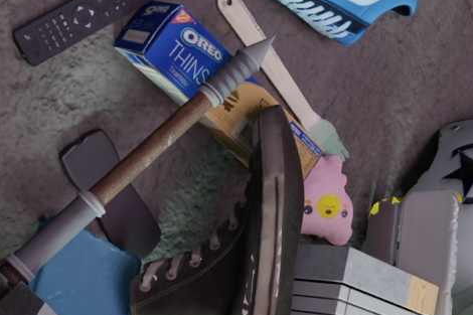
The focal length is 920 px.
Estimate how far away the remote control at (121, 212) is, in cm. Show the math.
Edges: (78, 138), (145, 258)
Real size across the view ≈ 11.6 cm
Apparent size = √((145 - 78)² + (258 - 138)²) = 137 px
Depth = focal length × real size / apparent size = 920 × 11.6 / 137 = 77.9 cm
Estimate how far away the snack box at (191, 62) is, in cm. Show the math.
Edges: (138, 11), (303, 177)
Real size across the view ≈ 20.3 cm
Apparent size = √((303 - 138)² + (177 - 11)²) = 234 px
Depth = focal length × real size / apparent size = 920 × 20.3 / 234 = 79.8 cm
